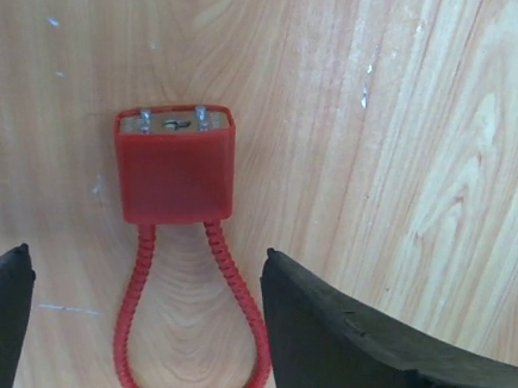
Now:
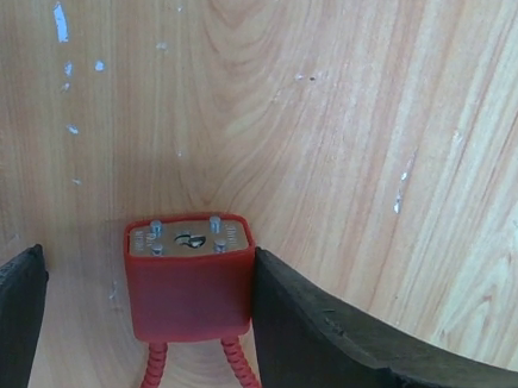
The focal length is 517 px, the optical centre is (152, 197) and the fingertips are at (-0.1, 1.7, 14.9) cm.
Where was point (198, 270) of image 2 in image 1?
[184, 149]
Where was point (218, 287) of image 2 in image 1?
[203, 167]
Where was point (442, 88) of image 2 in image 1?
out of view
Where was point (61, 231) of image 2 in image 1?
[47, 124]
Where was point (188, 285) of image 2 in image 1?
[175, 164]
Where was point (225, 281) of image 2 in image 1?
[209, 161]
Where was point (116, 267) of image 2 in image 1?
[99, 159]
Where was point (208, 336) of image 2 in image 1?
[194, 219]
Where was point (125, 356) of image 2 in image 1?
[112, 252]
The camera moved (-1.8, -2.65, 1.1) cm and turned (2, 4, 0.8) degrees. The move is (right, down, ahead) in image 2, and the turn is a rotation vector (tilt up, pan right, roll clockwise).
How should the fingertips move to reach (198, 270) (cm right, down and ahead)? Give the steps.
In image 1: (184, 149)
Lens distortion: small
With the camera's turn undone = (184, 149) rotated by (-2, -4, -0.8) degrees = (147, 167)
Shift in y = 167 - 270 = -103 px
Pixels from centre = 167 - 197 = -30 px
Depth = (focal length * move down - pixels from centre * move ahead) / shift = (517 * (-2.65) - (-30) * 1.1) / (-103) = (-1370.05 - (-33)) / (-103) = -1337.05 / (-103) = 13.0 cm
Right of the camera = (x - centre x) * depth / focal length = (198 - 152) * 13.0 / 517 = 1.2 cm
Down from the camera = (y - centre y) * depth / focal length = (270 - 197) * 13.0 / 517 = 1.8 cm
From the fingertips = (right, down, depth) - fingertips = (1.2, 1.8, 13.0) - (-0.1, 1.7, 14.9) = (1.3, 0.1, -1.9) cm
Between the fingers? maybe
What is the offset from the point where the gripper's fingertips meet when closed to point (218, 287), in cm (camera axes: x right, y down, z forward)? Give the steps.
In image 1: (203, 167)
Lens distortion: small
With the camera's turn undone = (203, 167) rotated by (-2, -4, -0.8) degrees = (166, 185)
Shift in y = 185 - 287 = -102 px
Pixels from centre = 185 - 197 = -12 px
Depth = (focal length * move down - pixels from centre * move ahead) / shift = (517 * (-2.65) - (-12) * 1.1) / (-102) = (-1370.05 - (-13.2)) / (-102) = -1356.85 / (-102) = 13.3 cm
Right of the camera = (x - centre x) * depth / focal length = (218 - 152) * 13.3 / 517 = 1.7 cm
Down from the camera = (y - centre y) * depth / focal length = (287 - 197) * 13.3 / 517 = 2.3 cm
From the fingertips = (right, down, depth) - fingertips = (1.7, 2.3, 13.3) - (-0.1, 1.7, 14.9) = (1.8, 0.6, -1.6) cm
Between the fingers? yes
